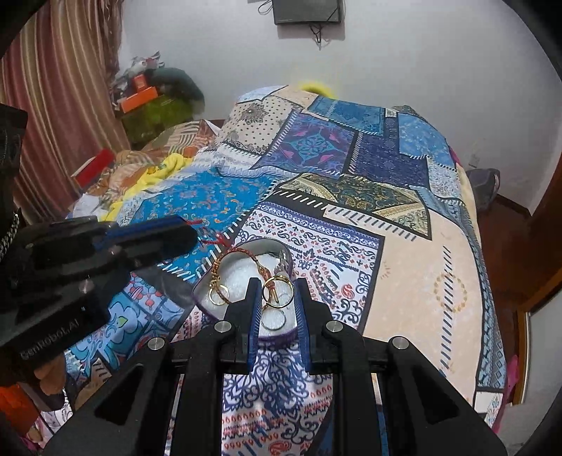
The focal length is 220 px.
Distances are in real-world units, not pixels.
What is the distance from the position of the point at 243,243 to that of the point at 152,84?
1.590m

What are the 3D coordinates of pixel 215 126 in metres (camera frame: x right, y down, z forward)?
(-0.276, -0.501, 0.917)

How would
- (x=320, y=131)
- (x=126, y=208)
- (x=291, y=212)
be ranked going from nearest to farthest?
1. (x=291, y=212)
2. (x=126, y=208)
3. (x=320, y=131)

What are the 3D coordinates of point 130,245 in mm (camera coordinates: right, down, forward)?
(-71, 7, 91)

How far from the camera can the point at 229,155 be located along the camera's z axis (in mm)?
502

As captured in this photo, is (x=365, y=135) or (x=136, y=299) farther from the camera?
(x=365, y=135)

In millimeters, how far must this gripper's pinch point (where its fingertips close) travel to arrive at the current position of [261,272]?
71

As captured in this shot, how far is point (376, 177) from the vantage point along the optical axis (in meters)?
0.422

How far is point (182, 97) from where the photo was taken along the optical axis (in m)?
1.359

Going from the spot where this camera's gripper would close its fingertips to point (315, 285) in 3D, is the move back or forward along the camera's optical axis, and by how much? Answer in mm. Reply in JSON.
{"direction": "forward", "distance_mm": 85}

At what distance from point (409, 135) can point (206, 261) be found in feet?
2.067

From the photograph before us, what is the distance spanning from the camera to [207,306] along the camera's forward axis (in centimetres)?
17.3

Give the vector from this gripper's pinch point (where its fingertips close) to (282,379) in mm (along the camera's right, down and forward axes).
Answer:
(6, 84, 19)

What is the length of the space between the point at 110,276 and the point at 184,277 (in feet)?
0.541

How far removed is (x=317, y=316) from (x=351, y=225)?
0.651 ft

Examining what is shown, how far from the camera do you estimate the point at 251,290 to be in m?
0.105

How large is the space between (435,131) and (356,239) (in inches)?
23.71

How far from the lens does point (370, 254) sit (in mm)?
232

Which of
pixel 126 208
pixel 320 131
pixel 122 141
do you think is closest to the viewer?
pixel 126 208

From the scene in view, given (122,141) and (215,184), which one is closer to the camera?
(215,184)

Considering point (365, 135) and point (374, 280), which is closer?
point (374, 280)

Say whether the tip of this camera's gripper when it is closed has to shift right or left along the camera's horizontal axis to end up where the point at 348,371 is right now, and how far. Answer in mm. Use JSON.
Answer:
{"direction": "right", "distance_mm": 22}

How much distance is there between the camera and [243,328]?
7.8 centimetres

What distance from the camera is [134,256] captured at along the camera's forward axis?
0.283 feet

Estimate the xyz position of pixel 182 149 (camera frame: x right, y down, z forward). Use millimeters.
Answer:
(-426, -386, 900)

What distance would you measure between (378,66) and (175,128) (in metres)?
1.236

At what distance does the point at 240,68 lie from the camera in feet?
3.882
